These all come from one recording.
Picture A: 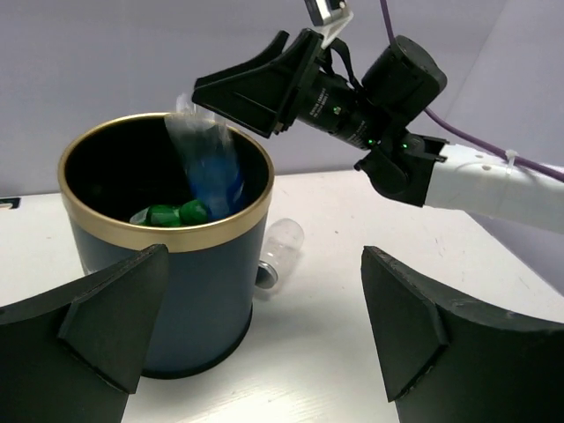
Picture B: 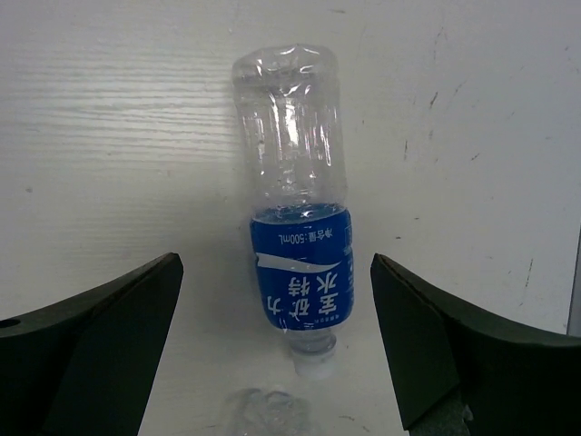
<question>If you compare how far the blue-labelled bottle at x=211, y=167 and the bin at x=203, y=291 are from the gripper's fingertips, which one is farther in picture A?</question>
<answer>blue-labelled bottle</answer>
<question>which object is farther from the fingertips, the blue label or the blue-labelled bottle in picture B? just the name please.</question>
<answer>blue-labelled bottle</answer>
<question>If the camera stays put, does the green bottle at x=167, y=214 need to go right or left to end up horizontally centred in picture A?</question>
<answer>right</answer>
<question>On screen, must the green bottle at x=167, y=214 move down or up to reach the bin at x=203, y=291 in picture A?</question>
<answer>down</answer>
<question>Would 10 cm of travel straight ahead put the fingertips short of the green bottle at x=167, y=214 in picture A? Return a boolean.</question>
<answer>true</answer>
